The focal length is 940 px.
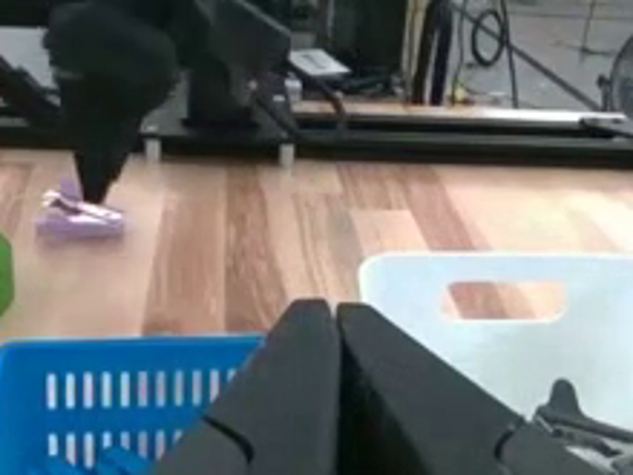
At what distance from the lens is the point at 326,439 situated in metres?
0.073

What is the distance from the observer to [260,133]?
0.745m

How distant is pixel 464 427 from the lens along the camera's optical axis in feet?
0.245

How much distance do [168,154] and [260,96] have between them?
8.8 cm

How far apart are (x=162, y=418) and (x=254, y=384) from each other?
29.9cm

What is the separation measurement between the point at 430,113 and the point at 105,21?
1.522ft

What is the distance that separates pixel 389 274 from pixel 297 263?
185mm

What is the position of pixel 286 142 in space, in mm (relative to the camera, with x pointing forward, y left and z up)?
(742, 25, 76)

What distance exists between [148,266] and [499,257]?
0.231 meters

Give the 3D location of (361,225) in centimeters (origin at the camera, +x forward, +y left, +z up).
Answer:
(63.5, -2.9, 0.8)

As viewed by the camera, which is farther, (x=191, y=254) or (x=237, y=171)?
(x=237, y=171)

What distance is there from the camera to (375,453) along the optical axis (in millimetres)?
82

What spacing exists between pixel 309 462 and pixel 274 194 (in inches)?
24.18

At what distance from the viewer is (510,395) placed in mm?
429

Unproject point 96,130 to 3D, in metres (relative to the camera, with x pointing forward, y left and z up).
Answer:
(0.488, 0.117, 0.057)

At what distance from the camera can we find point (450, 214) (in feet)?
2.194

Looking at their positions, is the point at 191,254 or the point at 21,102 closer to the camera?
the point at 191,254

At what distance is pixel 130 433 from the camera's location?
36.8 centimetres

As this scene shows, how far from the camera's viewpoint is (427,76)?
1.617 meters

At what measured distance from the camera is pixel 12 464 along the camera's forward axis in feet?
1.070
